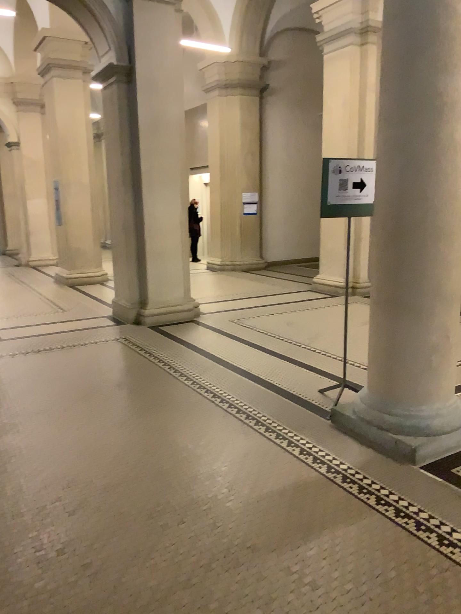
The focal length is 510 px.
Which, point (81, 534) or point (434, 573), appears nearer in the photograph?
point (434, 573)

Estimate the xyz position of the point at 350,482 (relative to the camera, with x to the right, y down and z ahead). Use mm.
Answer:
(663, 997, 2795)

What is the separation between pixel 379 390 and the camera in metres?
3.30

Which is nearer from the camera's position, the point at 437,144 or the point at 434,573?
the point at 434,573

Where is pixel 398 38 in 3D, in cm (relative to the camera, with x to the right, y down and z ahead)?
(96, -149, 291)

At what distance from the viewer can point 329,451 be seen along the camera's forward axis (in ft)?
10.3

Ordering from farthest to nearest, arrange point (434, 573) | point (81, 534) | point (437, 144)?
point (437, 144) > point (81, 534) > point (434, 573)

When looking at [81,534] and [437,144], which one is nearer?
[81,534]

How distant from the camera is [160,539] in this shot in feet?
7.68

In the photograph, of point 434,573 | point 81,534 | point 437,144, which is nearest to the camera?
point 434,573

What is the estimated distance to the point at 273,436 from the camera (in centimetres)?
337

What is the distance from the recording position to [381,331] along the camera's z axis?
3.24 meters

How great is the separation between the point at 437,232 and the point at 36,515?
2.62m

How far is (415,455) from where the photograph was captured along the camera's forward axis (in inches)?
118

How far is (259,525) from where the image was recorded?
2.44m

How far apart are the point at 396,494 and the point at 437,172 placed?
1.76 m

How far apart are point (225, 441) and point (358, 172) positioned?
80.5 inches

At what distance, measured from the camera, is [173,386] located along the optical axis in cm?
434

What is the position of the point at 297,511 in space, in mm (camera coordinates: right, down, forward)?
(341, 1054, 2551)

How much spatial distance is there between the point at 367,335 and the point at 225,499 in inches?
54.5

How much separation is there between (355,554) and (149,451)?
4.71ft

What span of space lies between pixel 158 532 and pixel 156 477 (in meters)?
0.50

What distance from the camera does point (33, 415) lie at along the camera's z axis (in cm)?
376
